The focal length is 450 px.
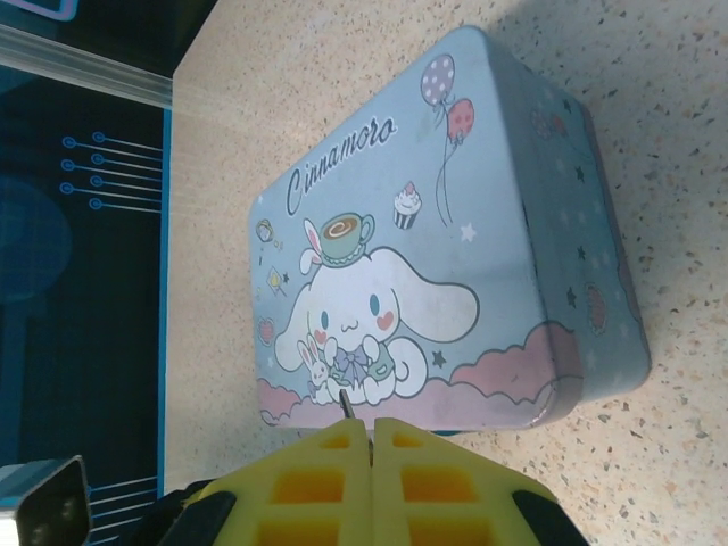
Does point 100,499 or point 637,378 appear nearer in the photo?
point 637,378

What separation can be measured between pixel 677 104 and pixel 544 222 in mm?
83

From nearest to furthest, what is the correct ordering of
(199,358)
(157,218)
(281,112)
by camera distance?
(281,112)
(199,358)
(157,218)

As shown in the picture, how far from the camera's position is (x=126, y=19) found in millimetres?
622

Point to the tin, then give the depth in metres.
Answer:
(455, 228), 0.142 metres

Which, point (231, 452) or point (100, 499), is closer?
point (231, 452)

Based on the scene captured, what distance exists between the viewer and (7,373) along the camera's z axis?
60.2 centimetres

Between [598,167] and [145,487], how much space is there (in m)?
0.763

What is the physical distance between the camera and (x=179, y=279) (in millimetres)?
623

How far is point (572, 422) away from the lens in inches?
7.22

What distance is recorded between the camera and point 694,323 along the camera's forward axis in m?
0.153

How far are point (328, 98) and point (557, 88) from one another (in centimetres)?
21.6

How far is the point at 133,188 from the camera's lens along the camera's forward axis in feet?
2.403

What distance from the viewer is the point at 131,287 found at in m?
0.712

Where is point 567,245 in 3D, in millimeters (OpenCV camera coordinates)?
(62, -10, 138)

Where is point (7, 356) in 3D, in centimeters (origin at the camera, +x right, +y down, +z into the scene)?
(-49.2, 10.8, 60.4)

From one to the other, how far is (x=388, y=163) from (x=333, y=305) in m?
0.064

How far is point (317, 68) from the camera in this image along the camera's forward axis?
0.360 meters
